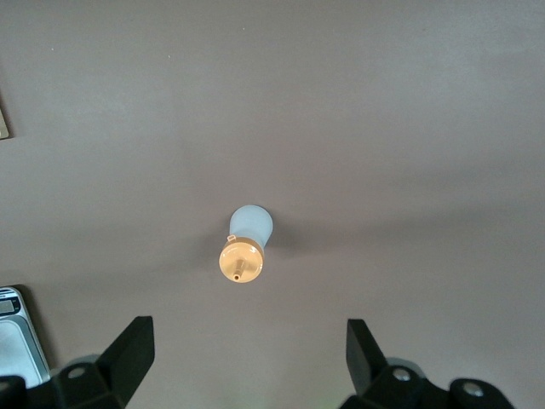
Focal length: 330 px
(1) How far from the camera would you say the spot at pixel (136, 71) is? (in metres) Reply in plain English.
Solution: The spot at pixel (136, 71) appears at a camera distance of 0.498 m.
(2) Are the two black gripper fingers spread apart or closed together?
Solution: Spread apart
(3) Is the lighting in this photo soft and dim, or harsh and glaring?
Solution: Soft and dim
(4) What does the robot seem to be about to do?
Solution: Probably pick up the small bottle
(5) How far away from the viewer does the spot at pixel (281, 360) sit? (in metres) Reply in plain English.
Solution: The camera sees the spot at pixel (281, 360) at a depth of 0.614 m.
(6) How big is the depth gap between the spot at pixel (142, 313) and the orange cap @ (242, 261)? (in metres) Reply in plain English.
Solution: The depth of the spot at pixel (142, 313) exceeds that of the orange cap @ (242, 261) by 0.197 m.
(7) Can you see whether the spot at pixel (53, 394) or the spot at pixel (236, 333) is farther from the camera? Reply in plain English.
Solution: Comparing the spot at pixel (236, 333) and the spot at pixel (53, 394), the more distant object is the spot at pixel (236, 333).
